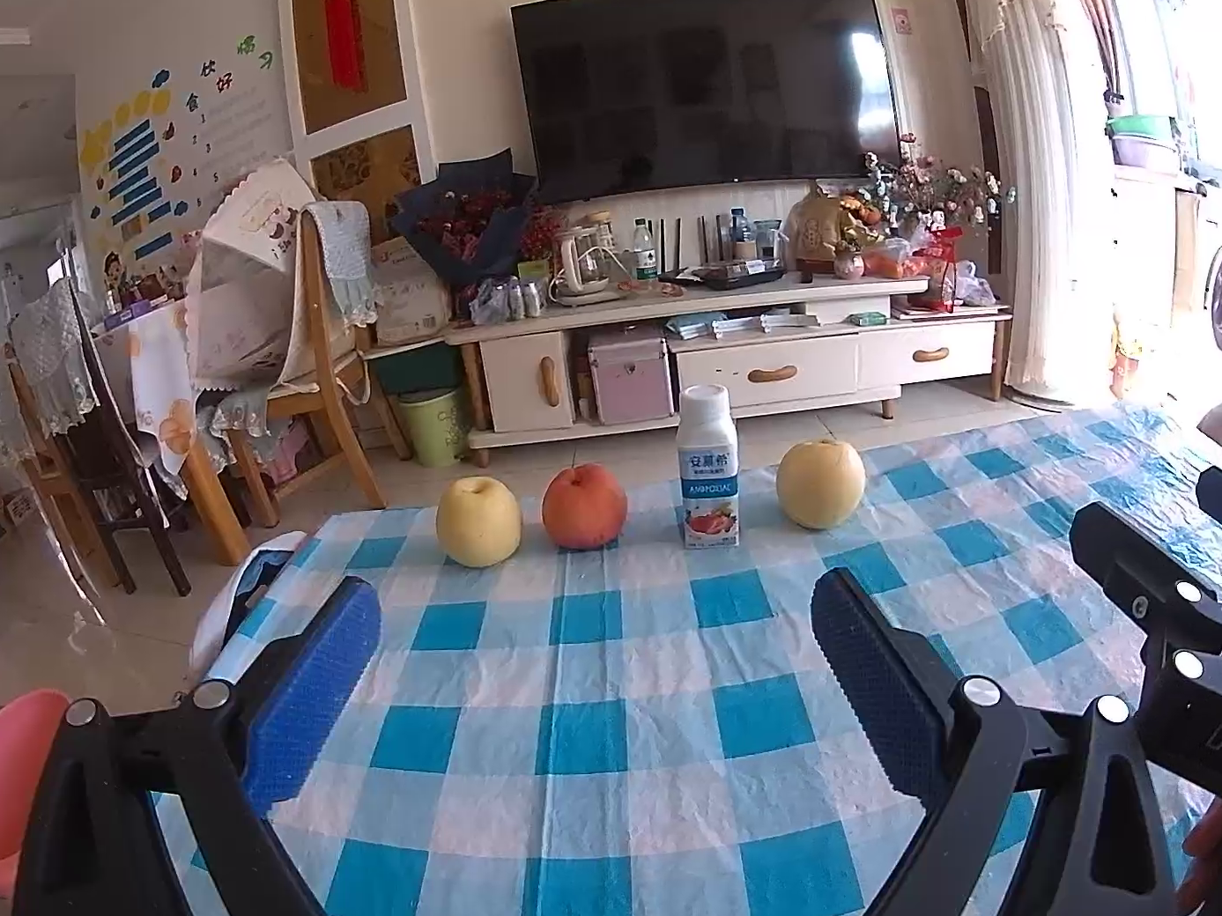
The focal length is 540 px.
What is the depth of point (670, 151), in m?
1.499
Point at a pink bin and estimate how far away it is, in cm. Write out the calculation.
Pixel: (629, 363)
Opposite edges: (624, 329), (637, 420)
Apparent size = √((637 − 624)² + (420 − 329)²) = 92 px
Actual size ≈ 25.5 cm
Depth = focal length × actual size / apparent size = 540 × 25.5 / 92 = 149.7 cm
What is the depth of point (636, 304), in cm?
147.1
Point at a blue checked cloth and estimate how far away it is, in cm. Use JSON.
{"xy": [614, 756], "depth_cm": 27.4}
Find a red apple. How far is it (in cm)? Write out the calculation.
Pixel: (585, 502)
Opposite edges: (584, 464), (584, 549)
Apparent size = 549 − 464 = 85 px
Actual size ≈ 7.3 cm
Depth = focal length × actual size / apparent size = 540 × 7.3 / 85 = 46.4 cm
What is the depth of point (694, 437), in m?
0.411
